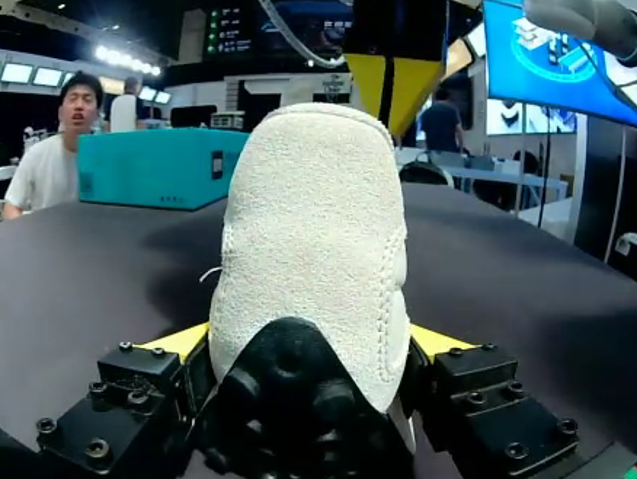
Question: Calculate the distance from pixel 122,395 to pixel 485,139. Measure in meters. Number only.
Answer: 5.197

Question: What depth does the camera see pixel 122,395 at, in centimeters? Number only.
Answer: 5.5

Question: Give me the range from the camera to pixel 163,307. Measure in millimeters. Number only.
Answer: 200

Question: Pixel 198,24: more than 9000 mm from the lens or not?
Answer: nope

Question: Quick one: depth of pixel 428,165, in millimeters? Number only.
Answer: 1662

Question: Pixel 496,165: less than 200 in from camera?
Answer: yep

